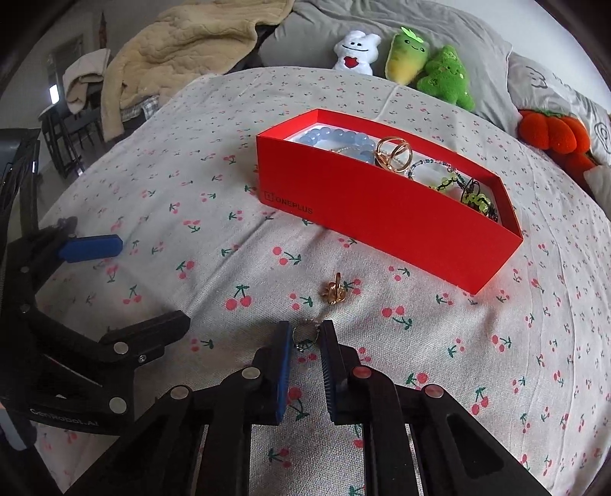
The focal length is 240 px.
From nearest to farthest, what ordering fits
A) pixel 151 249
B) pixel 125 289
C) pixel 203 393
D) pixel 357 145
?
pixel 203 393 → pixel 125 289 → pixel 151 249 → pixel 357 145

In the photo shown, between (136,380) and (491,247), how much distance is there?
0.209 m

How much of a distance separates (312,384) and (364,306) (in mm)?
52

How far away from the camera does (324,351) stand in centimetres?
9.4

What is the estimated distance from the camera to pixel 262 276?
5.44 inches

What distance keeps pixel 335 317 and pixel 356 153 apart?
11.8cm

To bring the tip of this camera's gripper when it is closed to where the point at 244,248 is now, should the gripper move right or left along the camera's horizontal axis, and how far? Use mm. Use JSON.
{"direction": "left", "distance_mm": 42}

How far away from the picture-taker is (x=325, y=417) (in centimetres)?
9.0

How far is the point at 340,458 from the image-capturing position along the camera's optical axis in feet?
0.251

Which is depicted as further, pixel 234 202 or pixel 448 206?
pixel 234 202

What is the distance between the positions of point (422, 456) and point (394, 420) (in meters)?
0.018

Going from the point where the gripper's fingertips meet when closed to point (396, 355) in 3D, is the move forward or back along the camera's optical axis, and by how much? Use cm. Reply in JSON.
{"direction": "back", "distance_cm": 1.8}

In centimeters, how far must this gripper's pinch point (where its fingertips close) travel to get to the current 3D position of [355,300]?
3.3

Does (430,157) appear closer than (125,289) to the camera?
No

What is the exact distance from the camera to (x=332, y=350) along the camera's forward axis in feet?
0.299

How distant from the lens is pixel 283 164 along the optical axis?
140mm

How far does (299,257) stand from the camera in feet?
0.488

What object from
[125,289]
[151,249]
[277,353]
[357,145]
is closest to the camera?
[277,353]

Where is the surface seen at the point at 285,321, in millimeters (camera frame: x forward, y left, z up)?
(115, 11, -26)

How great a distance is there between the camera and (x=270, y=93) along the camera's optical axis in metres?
0.363

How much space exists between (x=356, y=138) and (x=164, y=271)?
0.177 m

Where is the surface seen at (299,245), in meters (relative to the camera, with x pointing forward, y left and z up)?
(0.154, 0.005, 0.015)

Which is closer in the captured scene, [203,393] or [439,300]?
[203,393]

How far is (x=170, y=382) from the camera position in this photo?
0.092 meters

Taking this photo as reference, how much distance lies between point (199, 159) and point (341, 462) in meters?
0.273

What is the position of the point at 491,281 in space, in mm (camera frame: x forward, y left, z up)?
(138, -139, -10)

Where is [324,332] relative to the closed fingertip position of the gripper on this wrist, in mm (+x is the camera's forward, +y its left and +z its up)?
(-24, -7, 7)
